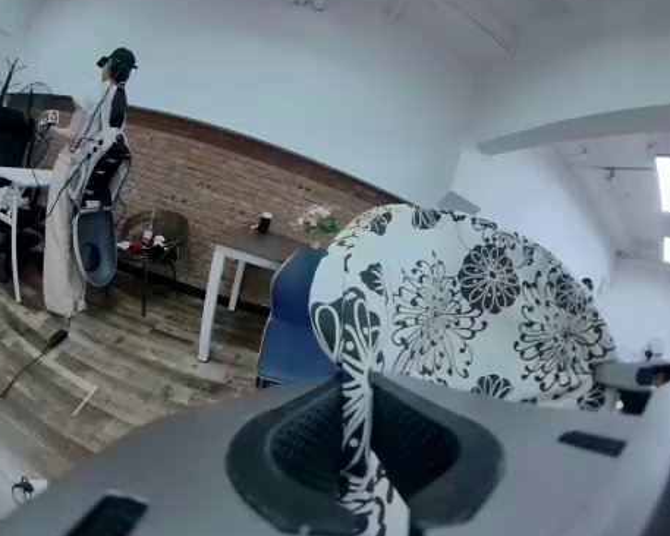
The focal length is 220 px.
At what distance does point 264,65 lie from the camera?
120.8cm

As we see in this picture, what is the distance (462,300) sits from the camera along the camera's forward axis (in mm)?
185

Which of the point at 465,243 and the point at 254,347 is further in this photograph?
the point at 254,347

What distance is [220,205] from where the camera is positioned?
1.648 meters

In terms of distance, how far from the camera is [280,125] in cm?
141.8

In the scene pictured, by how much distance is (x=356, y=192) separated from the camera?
1738 millimetres

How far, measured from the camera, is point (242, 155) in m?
1.534

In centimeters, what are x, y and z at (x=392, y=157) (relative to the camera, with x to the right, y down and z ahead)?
(42.0, -83.0, 150.6)

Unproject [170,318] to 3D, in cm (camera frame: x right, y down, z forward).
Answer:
(-119.8, 37.2, 141.1)

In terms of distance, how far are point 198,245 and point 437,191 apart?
204.1cm

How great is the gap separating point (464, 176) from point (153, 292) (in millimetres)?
2784

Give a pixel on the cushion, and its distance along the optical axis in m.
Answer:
[471,302], 0.183 m

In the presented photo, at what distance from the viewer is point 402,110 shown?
1347mm

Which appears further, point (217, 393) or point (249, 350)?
point (249, 350)

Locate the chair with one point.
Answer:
(286,325)

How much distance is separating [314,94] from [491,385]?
5.846 ft

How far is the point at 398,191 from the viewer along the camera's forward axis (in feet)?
5.290

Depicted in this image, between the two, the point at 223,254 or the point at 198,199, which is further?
the point at 198,199

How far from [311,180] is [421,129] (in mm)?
935
